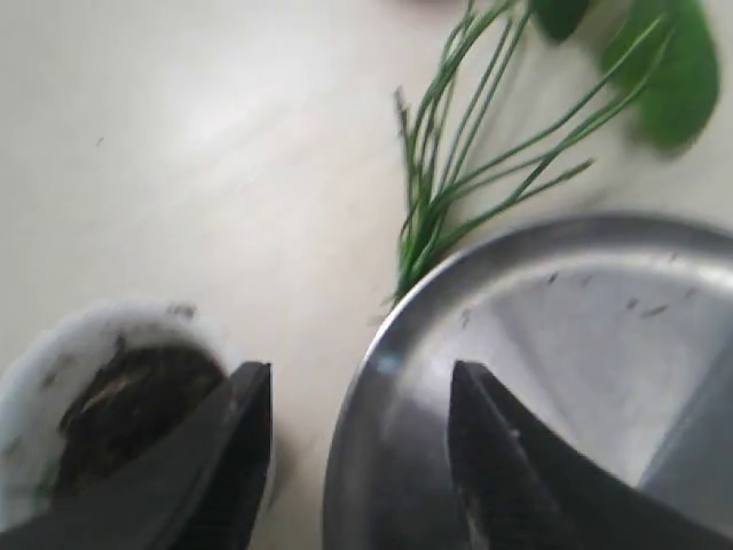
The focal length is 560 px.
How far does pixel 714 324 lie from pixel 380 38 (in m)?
0.24

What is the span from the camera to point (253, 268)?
322mm

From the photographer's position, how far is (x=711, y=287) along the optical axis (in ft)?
0.85

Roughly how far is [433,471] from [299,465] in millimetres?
67

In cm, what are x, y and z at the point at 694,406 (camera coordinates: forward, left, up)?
(24.8, -14.4, -6.8)

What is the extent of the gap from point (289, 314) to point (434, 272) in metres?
0.09

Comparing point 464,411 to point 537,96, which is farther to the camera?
point 537,96

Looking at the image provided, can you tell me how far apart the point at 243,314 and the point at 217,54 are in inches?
7.27

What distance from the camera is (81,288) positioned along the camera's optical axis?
0.34 metres

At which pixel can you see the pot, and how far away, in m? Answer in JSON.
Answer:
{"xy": [34, 378], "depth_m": 0.232}

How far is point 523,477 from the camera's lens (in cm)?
7.6

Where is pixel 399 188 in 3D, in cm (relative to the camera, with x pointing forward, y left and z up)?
(31.7, -1.9, 3.5)

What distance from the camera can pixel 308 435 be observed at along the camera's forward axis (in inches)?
11.12

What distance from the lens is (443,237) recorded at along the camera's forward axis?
0.959ft

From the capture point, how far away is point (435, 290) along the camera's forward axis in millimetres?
276

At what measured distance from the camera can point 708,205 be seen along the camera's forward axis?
27.2 centimetres

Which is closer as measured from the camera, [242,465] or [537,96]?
[242,465]

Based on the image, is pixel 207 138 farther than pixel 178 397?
Yes
